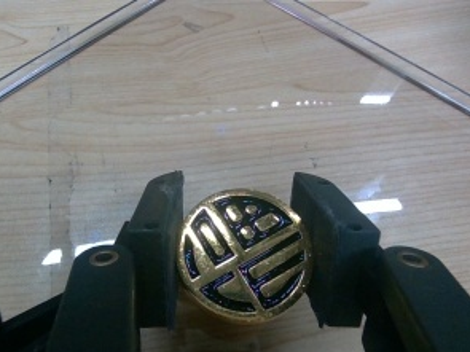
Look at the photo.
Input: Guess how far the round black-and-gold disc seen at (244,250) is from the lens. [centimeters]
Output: Roughly 7.9 centimeters.
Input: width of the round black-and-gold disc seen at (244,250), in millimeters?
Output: About 30 millimeters across.
